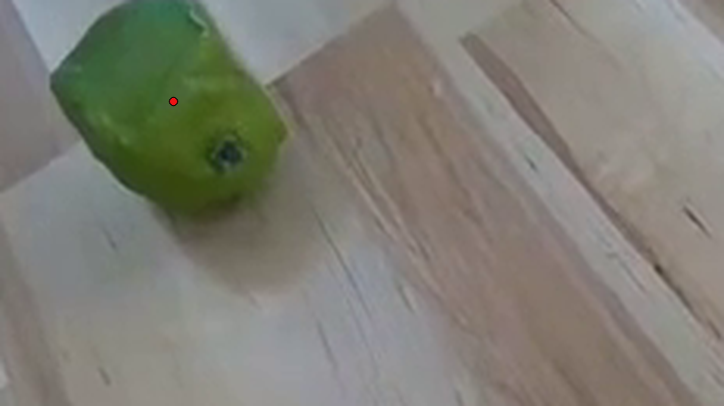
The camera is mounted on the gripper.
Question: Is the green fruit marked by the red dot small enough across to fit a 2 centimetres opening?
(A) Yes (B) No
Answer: (B)

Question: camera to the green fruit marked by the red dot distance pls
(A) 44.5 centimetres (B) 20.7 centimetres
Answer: (B)

